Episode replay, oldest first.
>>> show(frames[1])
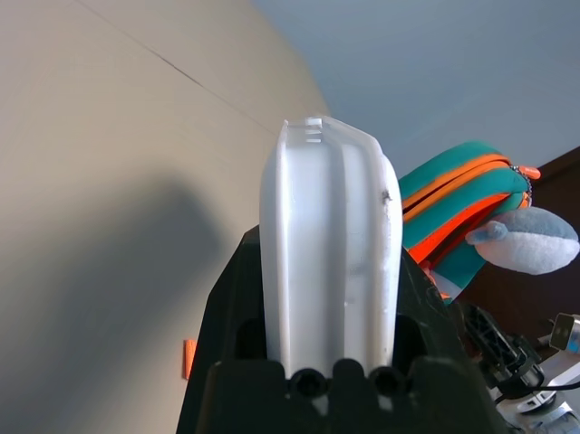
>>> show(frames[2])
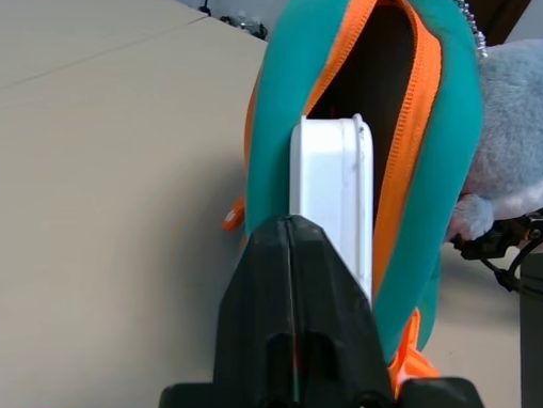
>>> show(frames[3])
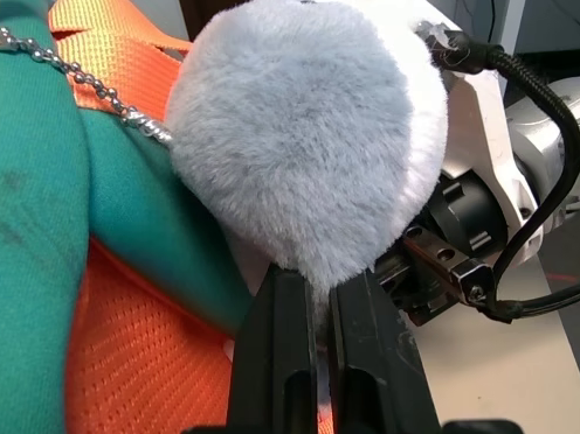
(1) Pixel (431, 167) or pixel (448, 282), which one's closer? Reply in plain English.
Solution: It's pixel (431, 167).
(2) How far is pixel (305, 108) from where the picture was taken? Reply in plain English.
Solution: Estimated at 0.091 meters.
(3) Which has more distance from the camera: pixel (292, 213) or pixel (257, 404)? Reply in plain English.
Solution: Pixel (292, 213) is farther.
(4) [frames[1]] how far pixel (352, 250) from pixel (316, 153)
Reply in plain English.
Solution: Roughly 0.022 meters in a straight line.
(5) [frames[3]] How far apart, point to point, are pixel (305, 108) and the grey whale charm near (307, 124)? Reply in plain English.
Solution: roughly 0.003 meters
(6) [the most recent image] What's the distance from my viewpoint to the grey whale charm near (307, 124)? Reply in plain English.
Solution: 0.091 meters.
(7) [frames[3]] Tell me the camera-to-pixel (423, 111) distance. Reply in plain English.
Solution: 0.095 meters.
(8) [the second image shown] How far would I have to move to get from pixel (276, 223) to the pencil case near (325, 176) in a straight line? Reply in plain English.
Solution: Best guess: 0.039 meters.
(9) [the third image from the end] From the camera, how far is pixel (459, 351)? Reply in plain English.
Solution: About 0.066 meters from the camera.
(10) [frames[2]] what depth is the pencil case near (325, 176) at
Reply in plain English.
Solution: That's 0.139 meters.
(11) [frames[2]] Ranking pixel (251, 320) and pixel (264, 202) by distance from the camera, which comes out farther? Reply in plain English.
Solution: Pixel (264, 202) is deeper.
